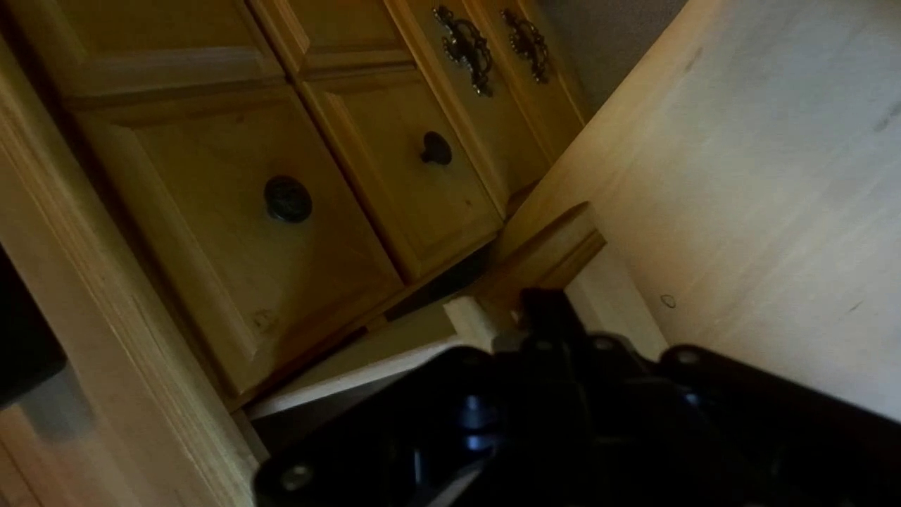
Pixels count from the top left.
In an upside-down mirrored copy of this picture, flipped only top to bottom, which half holds the dark round knob at pixel (289, 201): left or right? Answer: Left
For the sentence 'the dark round knob at pixel (289, 201) is ___ than the wide drawer at pixel (276, 273)', which word would give a wrong statement, bigger or smaller? Answer: Bigger
Pushing the wide drawer at pixel (276, 273) leftward: does that bring it nearer the image centre? Answer: No
